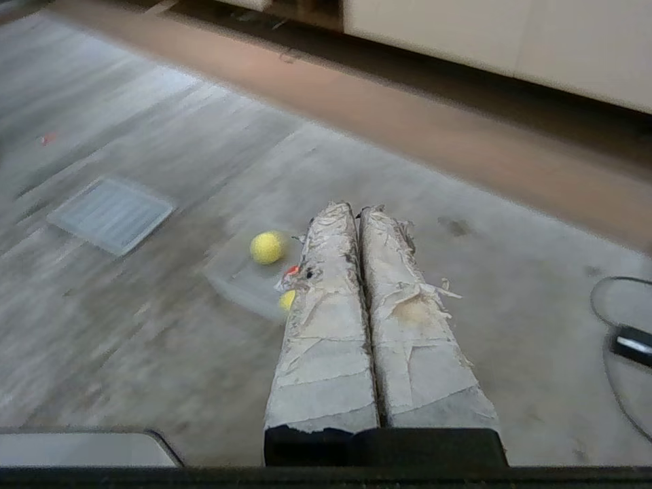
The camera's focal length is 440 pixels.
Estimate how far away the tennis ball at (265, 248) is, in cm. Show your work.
Actual span ≈ 7.4 cm
Endpoints: (250, 252), (285, 243)
Span in the image = √((285 - 250)² + (252 - 243)²) = 36 px
Distance = focal length × actual span / span in the image = 440 × 7.4 / 36 = 90.4 cm
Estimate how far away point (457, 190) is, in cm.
107.2
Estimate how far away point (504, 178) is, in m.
1.098
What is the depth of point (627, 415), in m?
0.703
